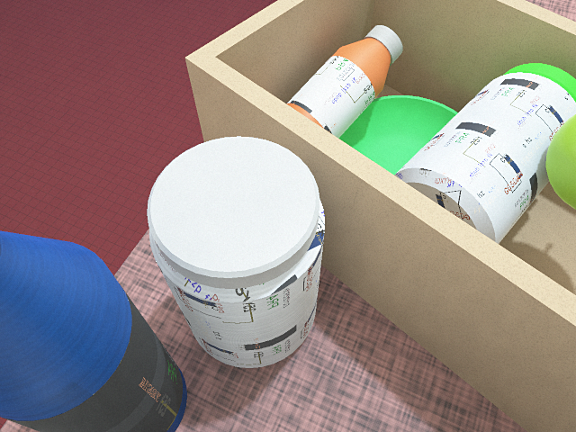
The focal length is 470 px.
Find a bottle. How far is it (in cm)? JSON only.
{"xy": [348, 81], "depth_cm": 34.2}
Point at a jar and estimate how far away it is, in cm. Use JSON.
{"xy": [240, 247], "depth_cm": 20.6}
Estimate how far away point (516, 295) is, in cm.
21.3
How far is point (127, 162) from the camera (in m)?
1.448
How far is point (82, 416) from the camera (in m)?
0.187
